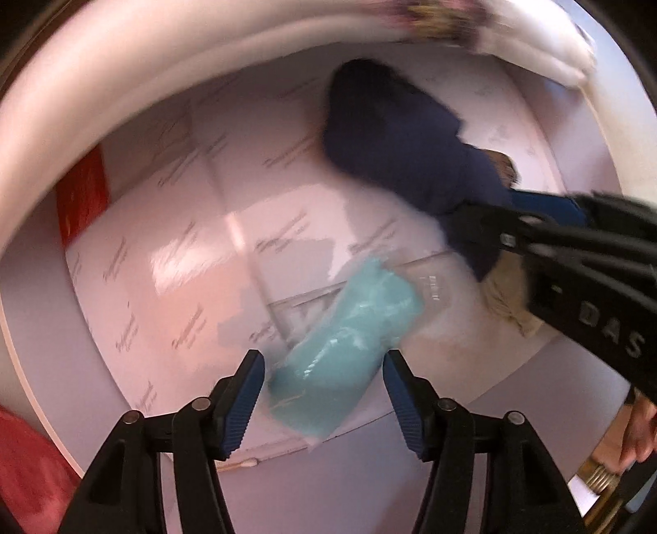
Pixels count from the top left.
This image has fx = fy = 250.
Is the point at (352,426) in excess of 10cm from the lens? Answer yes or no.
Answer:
yes
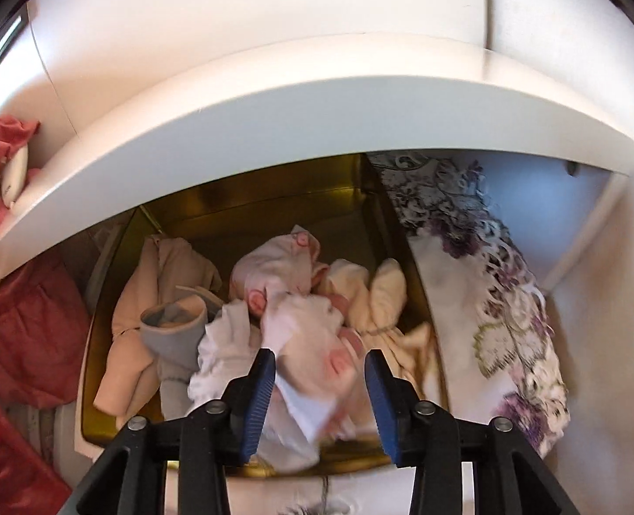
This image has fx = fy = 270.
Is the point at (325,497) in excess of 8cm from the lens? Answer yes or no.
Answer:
yes
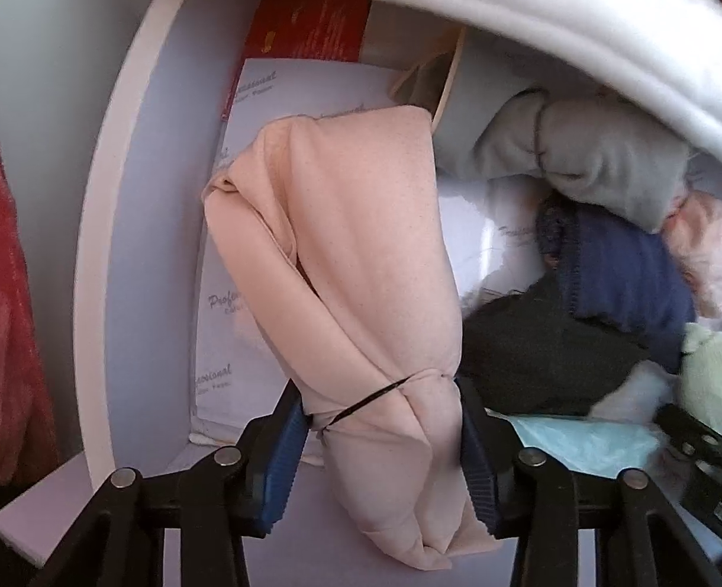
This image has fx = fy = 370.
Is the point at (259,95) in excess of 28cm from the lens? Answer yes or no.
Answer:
no
